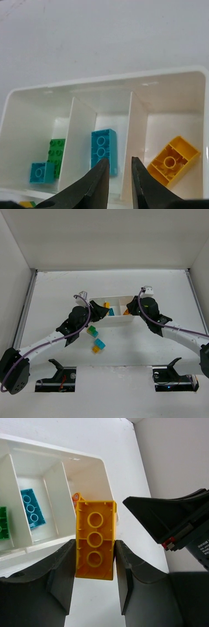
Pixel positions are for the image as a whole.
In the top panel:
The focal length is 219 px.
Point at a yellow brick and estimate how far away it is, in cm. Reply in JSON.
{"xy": [174, 160], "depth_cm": 24.8}
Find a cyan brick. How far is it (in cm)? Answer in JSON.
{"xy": [100, 146], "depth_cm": 31.2}
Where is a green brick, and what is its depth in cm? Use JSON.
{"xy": [57, 152], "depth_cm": 35.3}
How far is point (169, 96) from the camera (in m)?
0.261
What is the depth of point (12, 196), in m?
0.382
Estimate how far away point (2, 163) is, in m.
0.303
